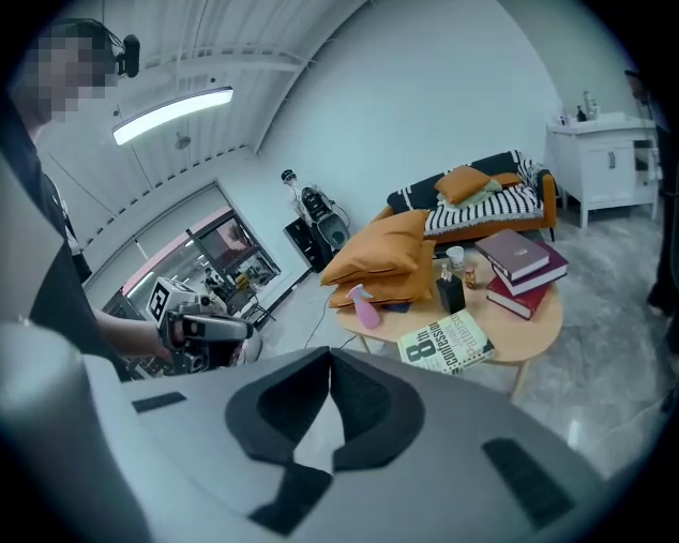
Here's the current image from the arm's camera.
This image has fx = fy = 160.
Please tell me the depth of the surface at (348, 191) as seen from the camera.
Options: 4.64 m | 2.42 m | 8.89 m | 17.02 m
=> 2.42 m
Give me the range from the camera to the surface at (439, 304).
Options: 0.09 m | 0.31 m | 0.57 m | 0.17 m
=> 0.57 m
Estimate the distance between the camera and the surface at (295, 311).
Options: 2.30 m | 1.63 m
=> 2.30 m
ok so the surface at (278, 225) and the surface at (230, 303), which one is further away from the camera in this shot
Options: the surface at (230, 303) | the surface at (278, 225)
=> the surface at (278, 225)
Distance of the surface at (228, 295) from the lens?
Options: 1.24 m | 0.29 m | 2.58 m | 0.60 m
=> 2.58 m
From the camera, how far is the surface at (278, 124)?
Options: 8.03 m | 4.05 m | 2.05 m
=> 2.05 m
